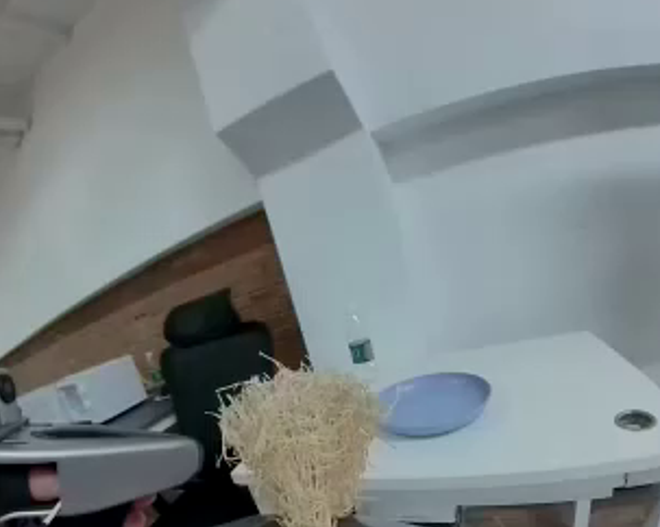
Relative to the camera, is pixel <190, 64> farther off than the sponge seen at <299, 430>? Yep.
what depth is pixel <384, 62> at 99cm.
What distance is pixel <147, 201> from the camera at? 141cm.
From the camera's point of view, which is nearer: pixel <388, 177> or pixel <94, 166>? Pixel <388, 177>.
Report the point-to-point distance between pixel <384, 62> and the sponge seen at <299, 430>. 114cm.
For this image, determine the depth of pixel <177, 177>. 134cm.
